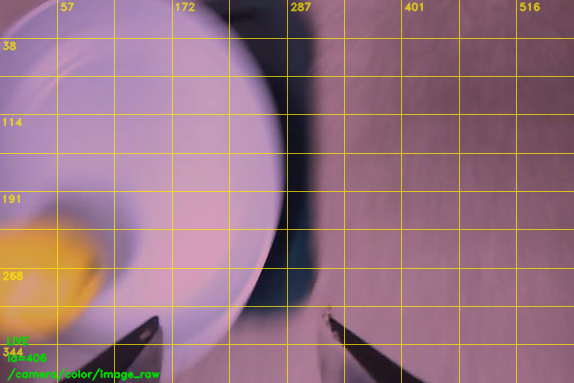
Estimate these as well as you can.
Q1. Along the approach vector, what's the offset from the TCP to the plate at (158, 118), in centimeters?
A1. Approx. 14.1 centimeters

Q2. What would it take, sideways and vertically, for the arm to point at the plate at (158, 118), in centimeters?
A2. Left 4.3 centimeters and up 3.8 centimeters

